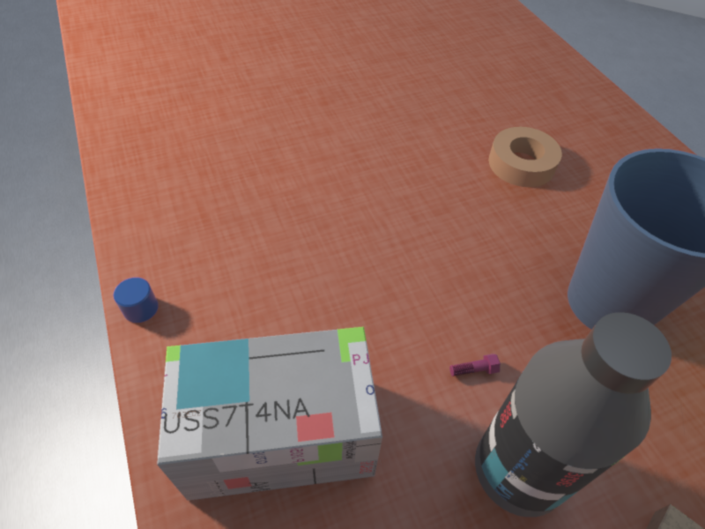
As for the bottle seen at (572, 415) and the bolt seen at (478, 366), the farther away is the bolt.
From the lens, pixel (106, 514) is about 92.4 centimetres away.
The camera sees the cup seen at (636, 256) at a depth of 32.3 centimetres.
